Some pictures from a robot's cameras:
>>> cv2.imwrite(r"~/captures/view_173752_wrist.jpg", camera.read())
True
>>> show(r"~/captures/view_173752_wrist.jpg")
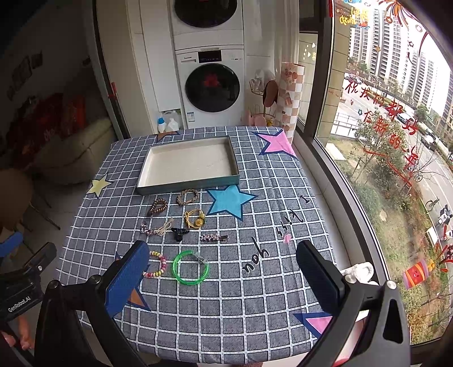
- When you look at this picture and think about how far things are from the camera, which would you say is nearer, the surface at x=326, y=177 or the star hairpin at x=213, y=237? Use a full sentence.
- Of the two, the surface at x=326, y=177 and the star hairpin at x=213, y=237, the one nearest the camera is the star hairpin at x=213, y=237.
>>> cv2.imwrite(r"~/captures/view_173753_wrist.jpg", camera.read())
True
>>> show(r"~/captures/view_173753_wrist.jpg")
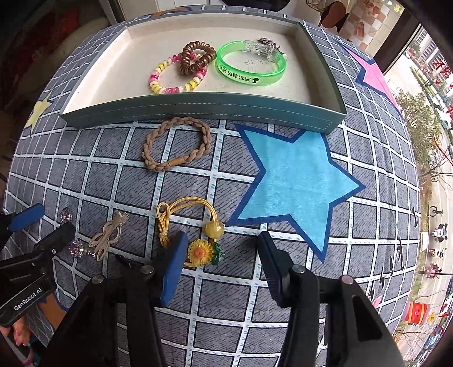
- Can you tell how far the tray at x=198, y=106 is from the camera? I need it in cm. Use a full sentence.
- The tray at x=198, y=106 appears at a camera distance of 12.5 cm.
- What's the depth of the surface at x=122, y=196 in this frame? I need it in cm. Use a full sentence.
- The depth at the surface at x=122, y=196 is 13.2 cm.
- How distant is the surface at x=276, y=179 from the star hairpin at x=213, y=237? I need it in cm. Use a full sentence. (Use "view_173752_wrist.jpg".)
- The distance of the star hairpin at x=213, y=237 from the surface at x=276, y=179 is about 24.8 cm.
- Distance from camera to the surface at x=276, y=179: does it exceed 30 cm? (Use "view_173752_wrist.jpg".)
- yes
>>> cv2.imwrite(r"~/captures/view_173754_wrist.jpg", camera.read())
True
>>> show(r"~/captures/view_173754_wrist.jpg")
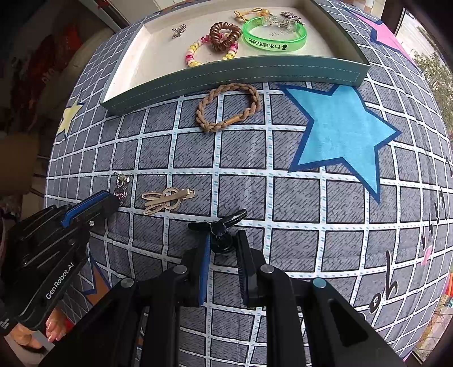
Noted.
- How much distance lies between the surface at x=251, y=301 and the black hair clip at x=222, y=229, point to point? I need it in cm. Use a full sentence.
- The distance of the surface at x=251, y=301 from the black hair clip at x=222, y=229 is about 6.3 cm.
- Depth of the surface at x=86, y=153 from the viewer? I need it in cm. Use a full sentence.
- The estimated depth of the surface at x=86, y=153 from the camera is 19.5 cm.
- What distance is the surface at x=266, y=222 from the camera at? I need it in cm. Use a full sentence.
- The distance from the camera to the surface at x=266, y=222 is 12.6 cm.
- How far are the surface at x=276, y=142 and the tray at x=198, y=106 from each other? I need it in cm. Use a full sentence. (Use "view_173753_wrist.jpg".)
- The distance of the surface at x=276, y=142 from the tray at x=198, y=106 is about 7.2 cm.
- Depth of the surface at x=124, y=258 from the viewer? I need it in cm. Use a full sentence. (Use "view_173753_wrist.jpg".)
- The distance from the camera to the surface at x=124, y=258 is 11.3 cm.
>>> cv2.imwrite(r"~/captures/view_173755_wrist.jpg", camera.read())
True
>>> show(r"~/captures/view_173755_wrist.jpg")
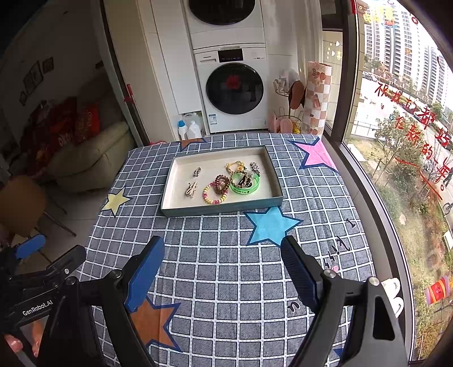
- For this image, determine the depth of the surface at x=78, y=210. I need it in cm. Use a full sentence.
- The surface at x=78, y=210 lies at roughly 127.6 cm from the camera.
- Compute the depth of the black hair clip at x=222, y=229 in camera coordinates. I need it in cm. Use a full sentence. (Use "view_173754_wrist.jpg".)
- The distance from the camera to the black hair clip at x=222, y=229 comes out to 12.0 cm.
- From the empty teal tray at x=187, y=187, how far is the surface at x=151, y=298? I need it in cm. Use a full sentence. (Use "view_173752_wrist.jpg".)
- A straight line from the empty teal tray at x=187, y=187 to the surface at x=151, y=298 would be 30.0 cm long.
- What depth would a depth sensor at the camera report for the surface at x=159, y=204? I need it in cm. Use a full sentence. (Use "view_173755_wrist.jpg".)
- Relative to the camera, the surface at x=159, y=204 sits at a depth of 45.8 cm.
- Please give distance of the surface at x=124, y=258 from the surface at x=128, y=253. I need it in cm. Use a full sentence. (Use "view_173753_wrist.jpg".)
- A string stretched from the surface at x=124, y=258 to the surface at x=128, y=253 would measure 0.9 cm.
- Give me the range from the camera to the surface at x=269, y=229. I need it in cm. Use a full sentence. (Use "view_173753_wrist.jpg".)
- The depth at the surface at x=269, y=229 is 12.6 cm.
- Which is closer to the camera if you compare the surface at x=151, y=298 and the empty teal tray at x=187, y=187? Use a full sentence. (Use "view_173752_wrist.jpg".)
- Weighing the surface at x=151, y=298 against the empty teal tray at x=187, y=187 for camera distance, the nearer is the surface at x=151, y=298.
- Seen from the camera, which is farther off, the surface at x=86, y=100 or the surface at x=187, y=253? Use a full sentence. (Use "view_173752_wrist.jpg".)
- Looking at the surface at x=86, y=100 and the surface at x=187, y=253, the one further back is the surface at x=86, y=100.
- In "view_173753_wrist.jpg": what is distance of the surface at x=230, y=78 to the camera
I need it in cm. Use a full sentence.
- The distance from the camera to the surface at x=230, y=78 is 15.0 cm.
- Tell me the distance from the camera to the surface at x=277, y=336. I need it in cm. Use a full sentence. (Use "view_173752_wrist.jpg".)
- In camera coordinates, the surface at x=277, y=336 has a depth of 23.0 cm.
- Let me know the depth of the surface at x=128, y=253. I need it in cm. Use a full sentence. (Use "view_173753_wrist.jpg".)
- From the lens, the surface at x=128, y=253 is about 12.2 cm away.
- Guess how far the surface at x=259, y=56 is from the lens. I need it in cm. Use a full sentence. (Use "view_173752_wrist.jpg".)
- The distance between the lens and the surface at x=259, y=56 is 115.8 cm.
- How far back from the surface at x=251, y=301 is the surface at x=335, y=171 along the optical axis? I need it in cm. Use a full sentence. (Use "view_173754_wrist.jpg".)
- The camera's distance to the surface at x=335, y=171 is greater than its distance to the surface at x=251, y=301 by 5.5 cm.
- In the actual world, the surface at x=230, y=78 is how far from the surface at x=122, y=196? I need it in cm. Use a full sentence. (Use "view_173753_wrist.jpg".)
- The segment joining the surface at x=230, y=78 and the surface at x=122, y=196 has a length of 15.4 cm.
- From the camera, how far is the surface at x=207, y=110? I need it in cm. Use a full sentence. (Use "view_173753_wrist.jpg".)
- The surface at x=207, y=110 has a depth from the camera of 13.0 cm.
